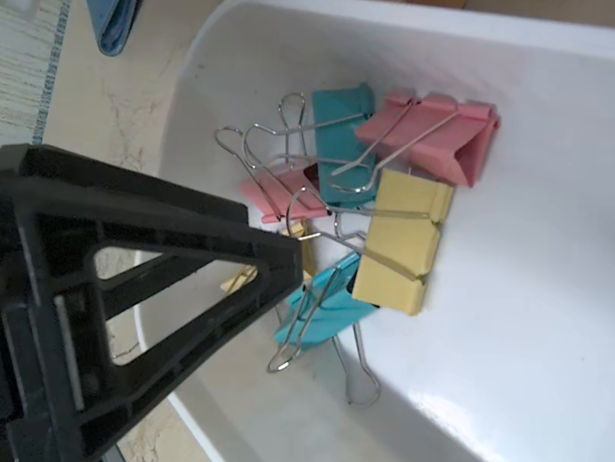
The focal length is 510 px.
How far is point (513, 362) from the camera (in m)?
0.186
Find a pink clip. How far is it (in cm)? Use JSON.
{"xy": [447, 145], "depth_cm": 19.0}
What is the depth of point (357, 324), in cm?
23.7
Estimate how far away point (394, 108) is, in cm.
21.4
